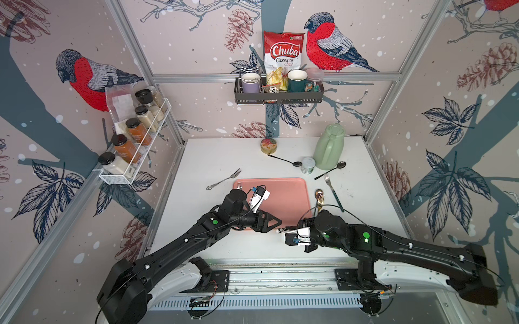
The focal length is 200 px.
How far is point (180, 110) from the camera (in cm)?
110.8
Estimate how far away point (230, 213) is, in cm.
60.1
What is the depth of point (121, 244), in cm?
76.1
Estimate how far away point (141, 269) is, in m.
0.43
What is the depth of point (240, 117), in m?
1.14
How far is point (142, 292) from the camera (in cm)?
39.2
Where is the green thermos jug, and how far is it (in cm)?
(328, 148), 91.9 cm
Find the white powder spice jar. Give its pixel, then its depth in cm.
(113, 165), 61.4 cm
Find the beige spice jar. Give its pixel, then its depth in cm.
(146, 118), 77.4 cm
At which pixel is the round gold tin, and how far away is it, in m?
(268, 146), 1.156 m
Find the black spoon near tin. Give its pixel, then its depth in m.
(295, 163), 1.114 m
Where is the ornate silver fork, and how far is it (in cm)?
(232, 176), 106.2 cm
